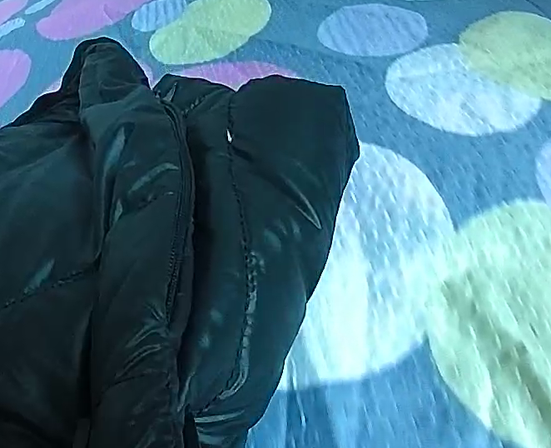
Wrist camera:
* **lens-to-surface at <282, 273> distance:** 137 millimetres
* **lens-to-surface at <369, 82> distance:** 283 millimetres
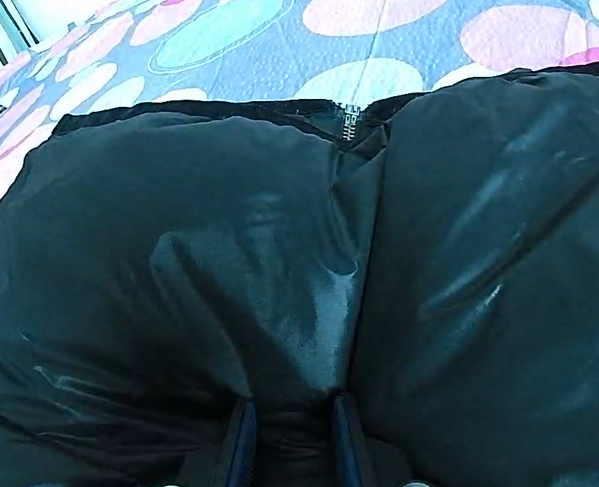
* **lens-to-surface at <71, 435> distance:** 110 millimetres
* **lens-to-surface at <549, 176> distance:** 120 millimetres
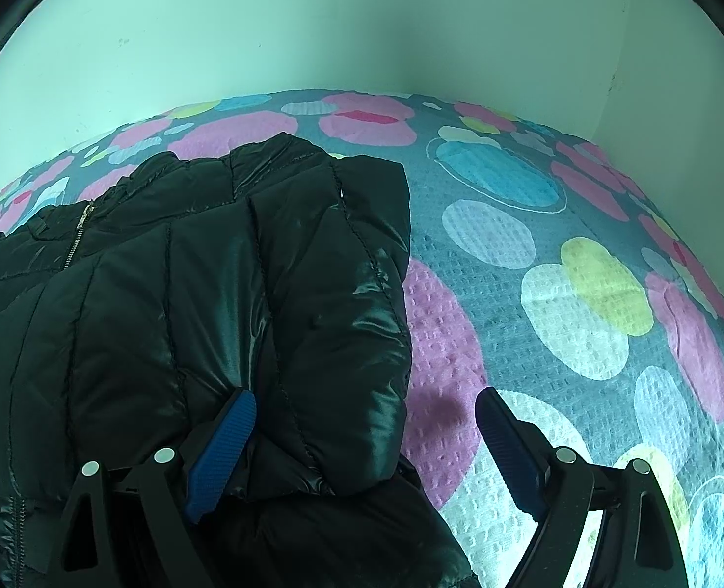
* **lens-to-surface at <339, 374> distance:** 97 millimetres
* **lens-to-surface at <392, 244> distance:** 131 millimetres
